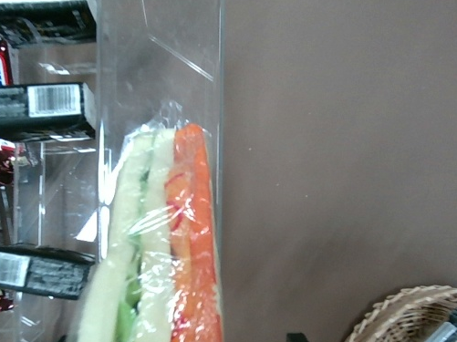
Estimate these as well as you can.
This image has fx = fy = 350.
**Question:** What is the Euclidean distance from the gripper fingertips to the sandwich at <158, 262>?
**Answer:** approximately 0.038 m

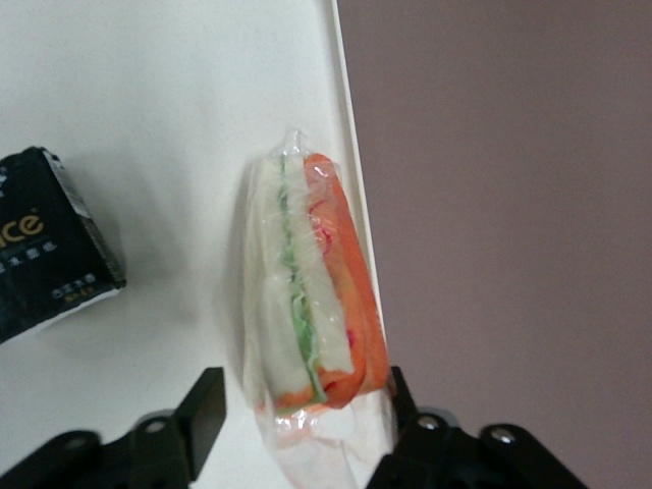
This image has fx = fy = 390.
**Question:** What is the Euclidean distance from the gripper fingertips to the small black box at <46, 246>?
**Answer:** approximately 0.129 m

